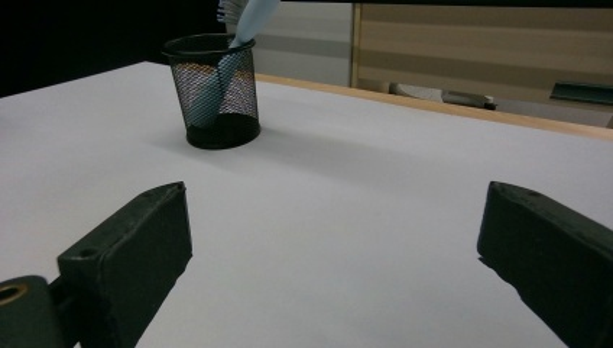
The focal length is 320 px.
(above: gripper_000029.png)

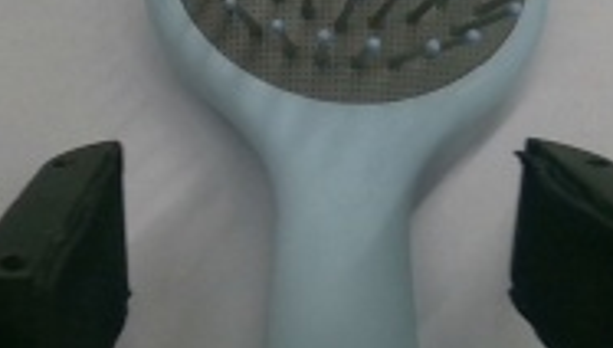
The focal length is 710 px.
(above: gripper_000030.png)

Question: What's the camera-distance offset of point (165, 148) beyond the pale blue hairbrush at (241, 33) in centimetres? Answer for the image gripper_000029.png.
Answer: 5.4

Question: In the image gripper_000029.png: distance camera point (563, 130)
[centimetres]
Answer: 38.2

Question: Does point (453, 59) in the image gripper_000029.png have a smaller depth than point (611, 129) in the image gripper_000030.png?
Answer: no

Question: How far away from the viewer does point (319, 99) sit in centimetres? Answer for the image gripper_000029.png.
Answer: 44.2

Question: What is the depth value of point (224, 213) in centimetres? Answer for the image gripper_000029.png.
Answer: 23.8

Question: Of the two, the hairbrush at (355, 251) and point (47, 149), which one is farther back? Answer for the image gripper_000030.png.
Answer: point (47, 149)

